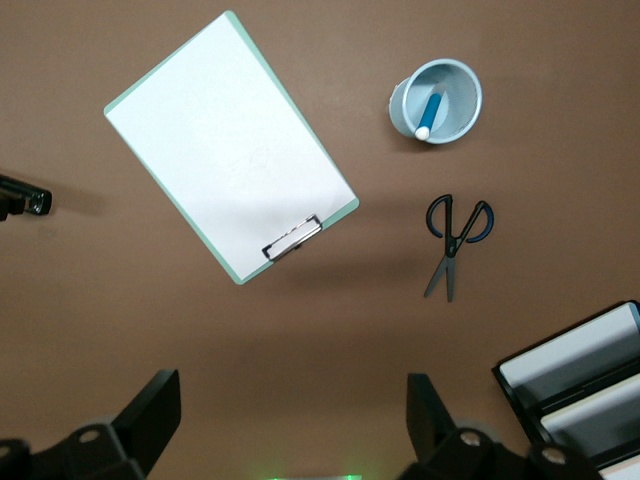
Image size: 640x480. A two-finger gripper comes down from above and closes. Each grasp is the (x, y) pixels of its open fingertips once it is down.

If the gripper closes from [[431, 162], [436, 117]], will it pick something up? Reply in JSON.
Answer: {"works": true}

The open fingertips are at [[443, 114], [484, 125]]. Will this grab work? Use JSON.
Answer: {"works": true}

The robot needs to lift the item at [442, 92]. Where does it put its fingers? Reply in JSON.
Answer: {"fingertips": [[399, 140], [415, 61]]}

